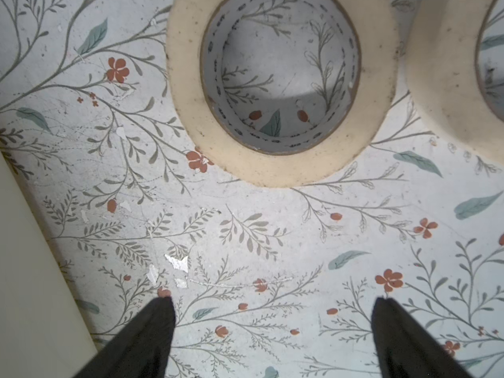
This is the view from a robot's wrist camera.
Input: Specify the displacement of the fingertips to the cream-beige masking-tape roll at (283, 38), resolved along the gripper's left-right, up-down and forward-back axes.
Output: right 0in, up 3in, forward 5in
